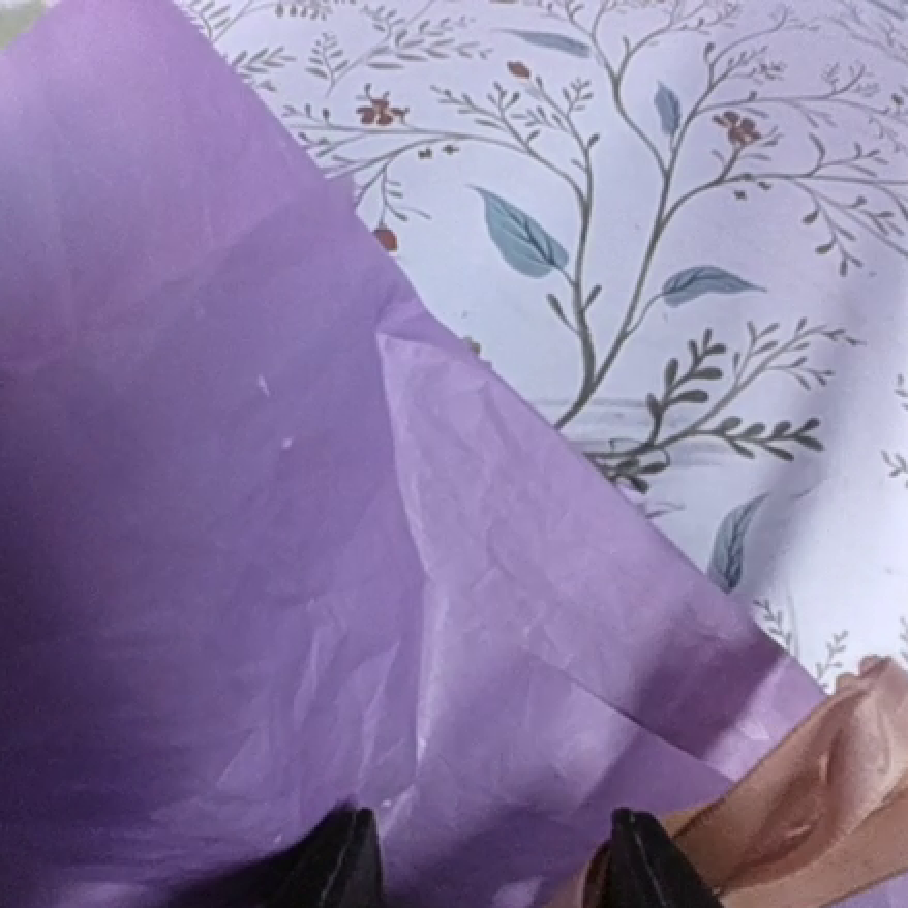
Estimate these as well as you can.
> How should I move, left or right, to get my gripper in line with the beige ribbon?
right
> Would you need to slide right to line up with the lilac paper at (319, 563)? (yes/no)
no
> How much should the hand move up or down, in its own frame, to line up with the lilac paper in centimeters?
up 3 centimeters
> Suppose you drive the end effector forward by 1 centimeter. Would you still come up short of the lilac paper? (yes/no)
yes
